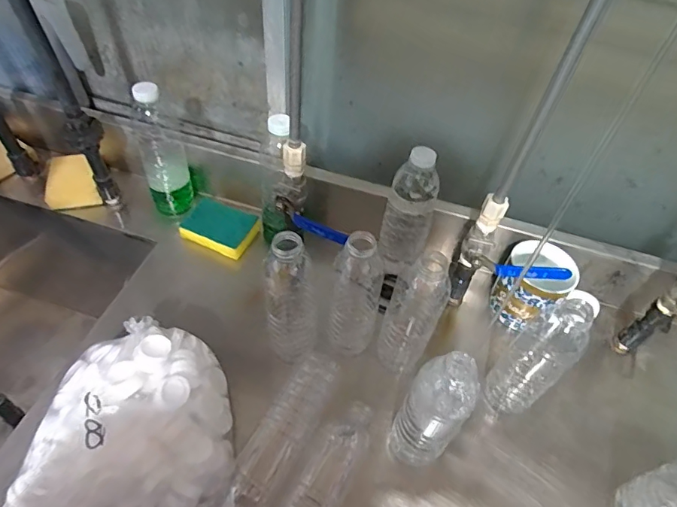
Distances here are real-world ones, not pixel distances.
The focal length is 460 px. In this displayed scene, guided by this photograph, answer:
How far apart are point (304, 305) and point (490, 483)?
307 millimetres

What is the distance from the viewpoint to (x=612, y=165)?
0.637 m

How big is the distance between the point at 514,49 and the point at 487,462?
0.637 metres

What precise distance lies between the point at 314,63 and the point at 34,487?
0.598 m

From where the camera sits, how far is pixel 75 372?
49.0 cm

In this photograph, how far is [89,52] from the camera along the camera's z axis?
0.827 m

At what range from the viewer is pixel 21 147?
0.767 meters

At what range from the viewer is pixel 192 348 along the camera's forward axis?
0.531 meters

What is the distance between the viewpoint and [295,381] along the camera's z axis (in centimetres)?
53.9

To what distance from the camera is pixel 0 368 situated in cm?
103.3

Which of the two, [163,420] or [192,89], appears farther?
[192,89]

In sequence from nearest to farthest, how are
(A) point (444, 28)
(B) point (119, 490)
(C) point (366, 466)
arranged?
(B) point (119, 490)
(C) point (366, 466)
(A) point (444, 28)

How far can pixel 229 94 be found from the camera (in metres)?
0.796

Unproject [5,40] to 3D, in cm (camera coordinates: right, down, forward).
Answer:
(-51.8, -33.3, 73.3)

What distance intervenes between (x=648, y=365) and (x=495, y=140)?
1.307 feet

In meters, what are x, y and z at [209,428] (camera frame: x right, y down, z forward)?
(-0.139, 0.188, 0.506)

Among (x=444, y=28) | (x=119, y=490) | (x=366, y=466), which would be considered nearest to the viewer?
(x=119, y=490)

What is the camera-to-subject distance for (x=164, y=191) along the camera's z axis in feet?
2.381

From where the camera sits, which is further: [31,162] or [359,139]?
[31,162]

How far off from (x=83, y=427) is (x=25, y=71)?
24.84 inches

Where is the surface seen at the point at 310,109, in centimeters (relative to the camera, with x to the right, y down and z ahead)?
(-4.3, -22.5, 71.9)

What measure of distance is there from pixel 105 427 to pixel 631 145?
718mm

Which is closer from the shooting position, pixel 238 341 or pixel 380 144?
pixel 238 341
